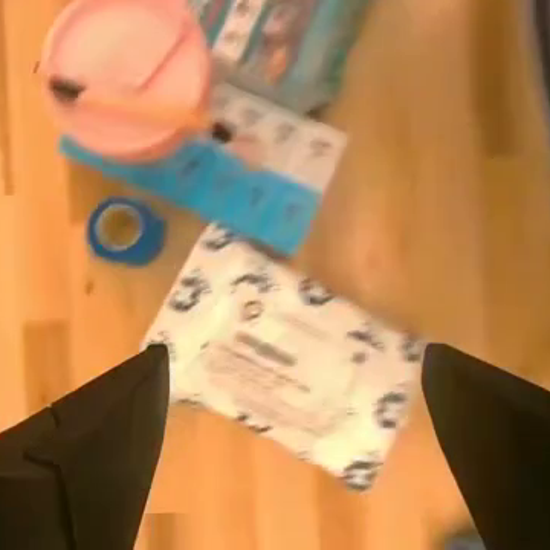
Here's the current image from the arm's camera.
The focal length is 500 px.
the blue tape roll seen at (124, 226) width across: 5.2 cm
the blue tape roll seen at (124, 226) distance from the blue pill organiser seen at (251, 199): 8.9 cm
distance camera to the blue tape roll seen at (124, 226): 34.0 cm
